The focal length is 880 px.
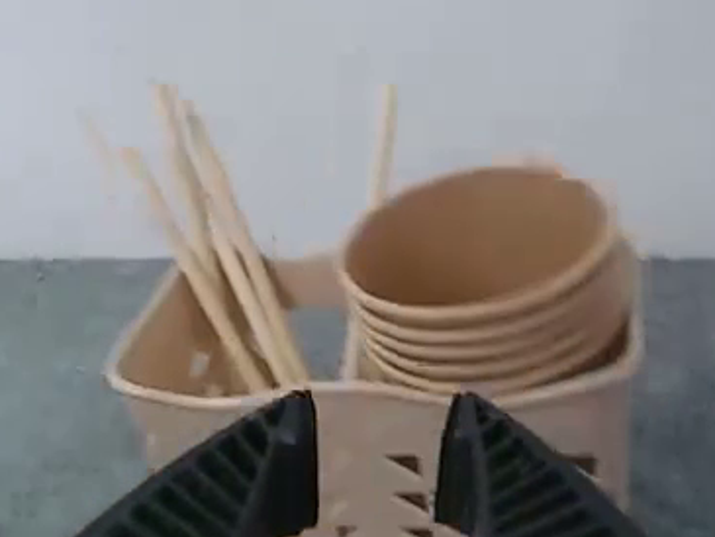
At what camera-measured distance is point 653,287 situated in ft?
1.617

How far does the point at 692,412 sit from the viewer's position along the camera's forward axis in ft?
1.339

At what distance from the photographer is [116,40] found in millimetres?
566

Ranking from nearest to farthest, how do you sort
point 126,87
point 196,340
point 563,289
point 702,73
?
point 563,289 → point 196,340 → point 702,73 → point 126,87

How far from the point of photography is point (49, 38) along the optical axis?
0.581 meters

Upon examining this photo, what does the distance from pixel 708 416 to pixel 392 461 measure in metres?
0.218

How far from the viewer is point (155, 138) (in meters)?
0.603

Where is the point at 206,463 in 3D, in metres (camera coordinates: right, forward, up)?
(-0.018, 0.109, -0.024)

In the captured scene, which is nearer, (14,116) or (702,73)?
(702,73)

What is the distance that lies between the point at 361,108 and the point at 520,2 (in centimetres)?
11.9

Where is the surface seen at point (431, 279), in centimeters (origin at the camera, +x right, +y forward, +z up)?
(2.3, 27.5, -0.3)

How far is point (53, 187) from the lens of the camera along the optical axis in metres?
0.661

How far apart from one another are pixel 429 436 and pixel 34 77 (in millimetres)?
472

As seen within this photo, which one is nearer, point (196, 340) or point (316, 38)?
point (196, 340)

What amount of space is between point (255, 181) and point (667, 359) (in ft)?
0.959

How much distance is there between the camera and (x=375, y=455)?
0.813ft

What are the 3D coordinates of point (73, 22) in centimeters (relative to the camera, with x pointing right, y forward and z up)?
(-18.2, 56.9, 15.8)

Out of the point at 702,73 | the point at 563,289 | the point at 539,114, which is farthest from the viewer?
the point at 539,114

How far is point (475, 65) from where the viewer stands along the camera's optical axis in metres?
0.494

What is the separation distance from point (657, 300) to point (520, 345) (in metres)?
0.292

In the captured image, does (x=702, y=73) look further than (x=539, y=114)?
No

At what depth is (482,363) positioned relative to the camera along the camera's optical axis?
22.3 cm

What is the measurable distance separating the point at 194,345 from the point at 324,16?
26.9 cm
